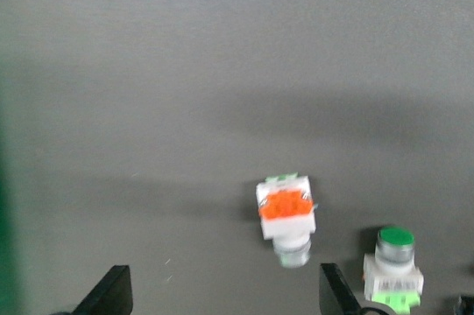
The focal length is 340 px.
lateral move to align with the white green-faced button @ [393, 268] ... Right 11.8 centimeters
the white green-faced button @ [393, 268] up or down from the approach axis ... Down
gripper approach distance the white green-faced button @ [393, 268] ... 8.5 centimeters
